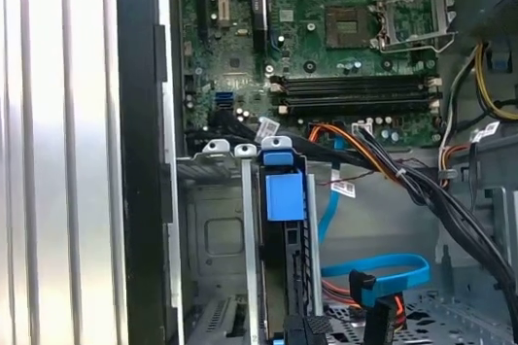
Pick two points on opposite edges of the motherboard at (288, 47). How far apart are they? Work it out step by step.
True size ≈ 24.5 cm
Endpoints: (183, 47), (444, 47)
Size in the image = 444 - 183 = 261 px
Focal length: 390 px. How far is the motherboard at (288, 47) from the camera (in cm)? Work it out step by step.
Distance = focal length × true size / size in the image = 390 × 24.5 / 261 = 36.6 cm
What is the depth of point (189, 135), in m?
0.328
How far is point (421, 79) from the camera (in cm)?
36.4
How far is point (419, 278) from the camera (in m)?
0.192
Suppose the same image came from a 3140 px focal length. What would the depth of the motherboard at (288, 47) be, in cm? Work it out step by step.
Distance = focal length × true size / size in the image = 3140 × 24.5 / 261 = 294.8 cm
